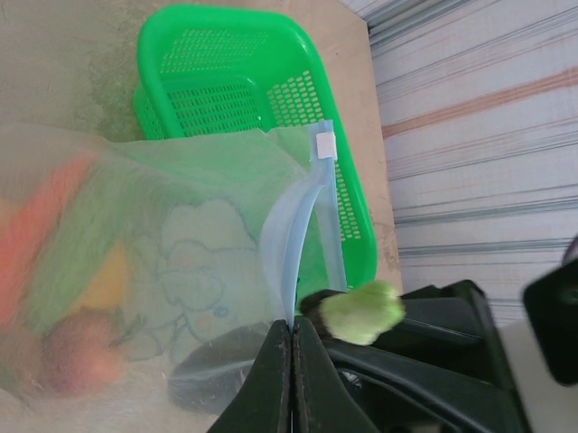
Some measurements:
### The surface at x=497, y=221 is how far from the surface at x=548, y=107?
A. 230 mm
B. 368 mm
A

### The surface at x=528, y=241 is how far from the surface at x=526, y=280?
A. 77 mm
B. 36 mm
C. 17 mm
A

### The surface at x=502, y=15 is how far from the surface at x=360, y=110?
A. 328 mm
B. 49 mm
C. 93 mm
D. 174 mm
A

